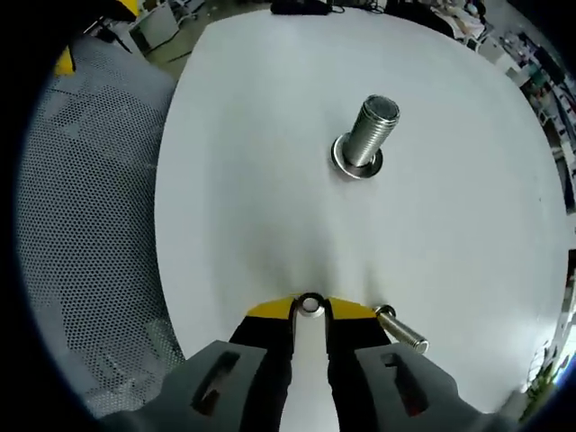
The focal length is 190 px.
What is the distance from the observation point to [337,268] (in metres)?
0.126

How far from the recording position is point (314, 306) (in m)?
0.119

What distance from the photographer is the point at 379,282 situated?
0.125 metres

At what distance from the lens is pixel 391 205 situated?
134 mm

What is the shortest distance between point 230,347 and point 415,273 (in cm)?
13.5

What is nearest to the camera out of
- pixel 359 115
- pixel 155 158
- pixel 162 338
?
pixel 359 115

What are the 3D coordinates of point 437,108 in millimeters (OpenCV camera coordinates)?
(158, -128, 155)

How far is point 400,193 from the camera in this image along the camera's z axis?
0.136 meters

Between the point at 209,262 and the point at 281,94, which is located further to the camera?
the point at 281,94

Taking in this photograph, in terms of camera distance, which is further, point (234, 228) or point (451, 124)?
point (451, 124)

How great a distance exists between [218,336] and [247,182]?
12.1 cm

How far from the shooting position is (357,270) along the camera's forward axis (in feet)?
0.414

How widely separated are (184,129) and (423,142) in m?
0.228

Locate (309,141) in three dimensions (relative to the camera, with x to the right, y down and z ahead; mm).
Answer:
(5, -59, 141)

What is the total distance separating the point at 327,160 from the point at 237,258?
9.7 centimetres

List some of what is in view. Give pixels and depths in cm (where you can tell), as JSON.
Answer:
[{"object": "table", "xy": [252, 162], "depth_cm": 13.8}, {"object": "upright stud", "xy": [370, 130], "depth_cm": 8.4}, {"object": "loose bolt", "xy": [402, 329], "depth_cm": 8.0}, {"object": "mesh chair", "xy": [91, 225]}, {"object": "washer", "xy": [311, 305], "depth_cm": 12.0}]

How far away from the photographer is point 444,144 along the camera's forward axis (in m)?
0.146

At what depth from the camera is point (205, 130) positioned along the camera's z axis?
143 mm
